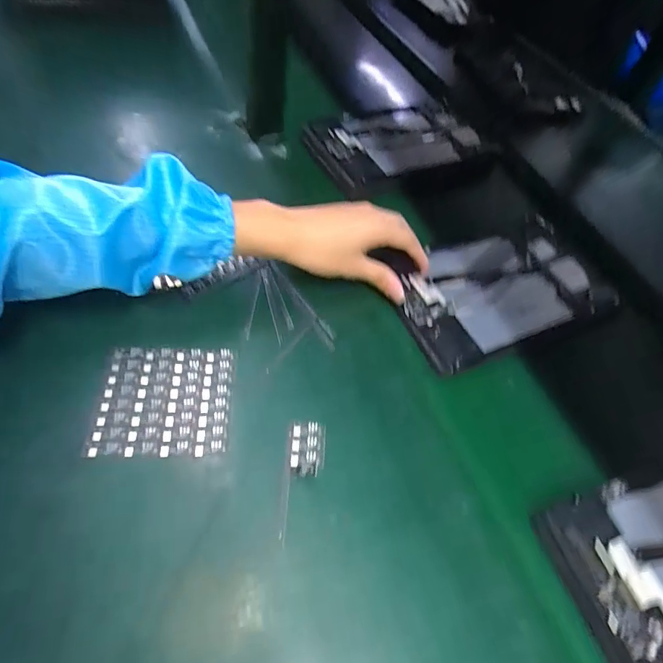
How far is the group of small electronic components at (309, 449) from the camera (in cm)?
34.3
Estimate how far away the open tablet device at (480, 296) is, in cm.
46.3
